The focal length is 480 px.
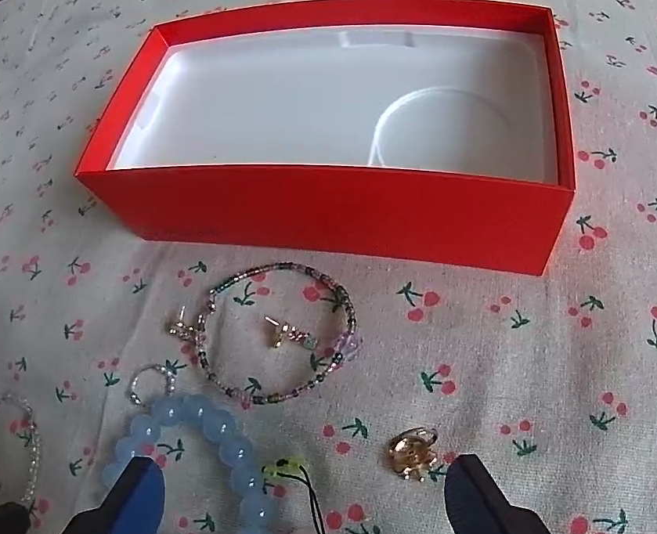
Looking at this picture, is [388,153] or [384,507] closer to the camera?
[384,507]

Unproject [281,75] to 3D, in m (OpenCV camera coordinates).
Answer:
(-0.019, -0.083, 0.196)

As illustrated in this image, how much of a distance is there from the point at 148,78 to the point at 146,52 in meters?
0.013

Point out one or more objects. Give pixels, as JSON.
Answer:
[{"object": "light blue bead bracelet", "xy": [225, 453]}, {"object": "thin multicolour bracelet", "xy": [280, 335]}]

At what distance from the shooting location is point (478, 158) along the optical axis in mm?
158

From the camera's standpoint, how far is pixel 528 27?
6.53 inches

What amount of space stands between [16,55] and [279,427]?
19.51 inches

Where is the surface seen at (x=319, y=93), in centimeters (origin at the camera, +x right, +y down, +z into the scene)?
(-0.3, -7.0, 18.6)

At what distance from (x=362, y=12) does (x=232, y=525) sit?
0.203 meters

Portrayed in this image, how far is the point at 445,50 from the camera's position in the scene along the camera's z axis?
17.9 cm

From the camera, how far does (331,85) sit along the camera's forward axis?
18.6 centimetres

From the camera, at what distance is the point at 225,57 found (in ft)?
0.680

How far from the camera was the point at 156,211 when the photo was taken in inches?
7.38

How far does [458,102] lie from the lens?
0.560 ft

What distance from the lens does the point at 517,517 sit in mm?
81

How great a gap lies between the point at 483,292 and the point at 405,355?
0.038 meters

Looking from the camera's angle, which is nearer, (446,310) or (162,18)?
(446,310)

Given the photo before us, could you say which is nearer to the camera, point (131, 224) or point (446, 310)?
point (446, 310)
